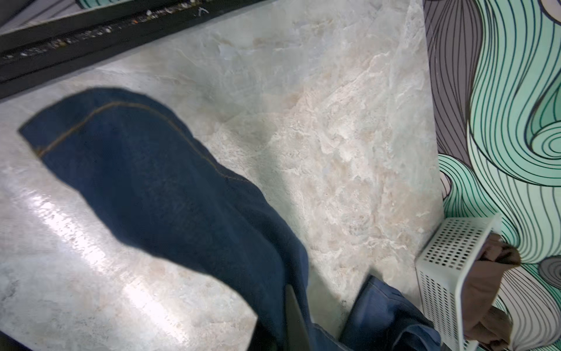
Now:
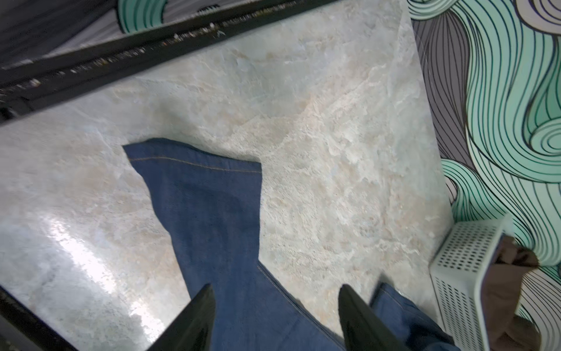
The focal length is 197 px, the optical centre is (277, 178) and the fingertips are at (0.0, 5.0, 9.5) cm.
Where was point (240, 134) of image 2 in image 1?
[223, 133]
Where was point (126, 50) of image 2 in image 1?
[89, 30]
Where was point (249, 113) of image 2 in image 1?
[234, 109]
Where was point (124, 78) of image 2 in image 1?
[83, 68]
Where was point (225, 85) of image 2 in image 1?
[205, 77]
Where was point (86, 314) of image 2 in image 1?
[55, 326]
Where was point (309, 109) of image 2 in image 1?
[301, 104]
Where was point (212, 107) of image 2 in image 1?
[189, 103]
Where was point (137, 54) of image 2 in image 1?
[102, 34]
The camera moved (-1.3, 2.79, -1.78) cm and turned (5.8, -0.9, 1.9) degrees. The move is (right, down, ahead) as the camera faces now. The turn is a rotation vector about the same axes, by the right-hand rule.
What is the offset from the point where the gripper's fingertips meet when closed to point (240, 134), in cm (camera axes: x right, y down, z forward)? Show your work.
In image 1: (223, 133)
Lens distortion: small
Without the rotation = (223, 133) rotated by (-5.8, 0.9, -1.9) degrees = (226, 155)
Shift in y = 155 − 134 = 21 px
Pixels from centre = 155 − 178 = -23 px
Depth = (focal length × move down − pixels from centre × move ahead) / shift = (197 × 2.79 − (-23) × (-1.78)) / 21 = (549.63 − 40.94) / 21 = 508.69 / 21 = 24.2 cm
Right of the camera ≈ -4.5 cm
Down from the camera ≈ -5.1 cm
Offset = (right, down, depth) − fingertips = (-4.5, -5.1, 24.2) − (0.0, 5.0, 9.5) = (-4.5, -10.1, 14.7) cm
Would closing now pinch that exact spot? no
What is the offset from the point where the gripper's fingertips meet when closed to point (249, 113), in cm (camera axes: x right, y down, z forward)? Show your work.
In image 1: (234, 109)
Lens distortion: small
Without the rotation = (234, 109) rotated by (-5.8, 0.9, -1.9) degrees = (237, 132)
Shift in y = 132 − 113 = 19 px
Pixels from centre = 132 − 178 = -46 px
Depth = (focal length × move down − pixels from centre × move ahead) / shift = (197 × 2.79 − (-46) × (-1.78)) / 19 = (549.63 − 81.88) / 19 = 467.75 / 19 = 24.6 cm
Right of the camera ≈ -3.4 cm
Down from the camera ≈ -7.6 cm
Offset = (right, down, depth) − fingertips = (-3.4, -7.6, 24.6) − (0.0, 5.0, 9.5) = (-3.4, -12.6, 15.1) cm
Would closing now pinch that exact spot? no
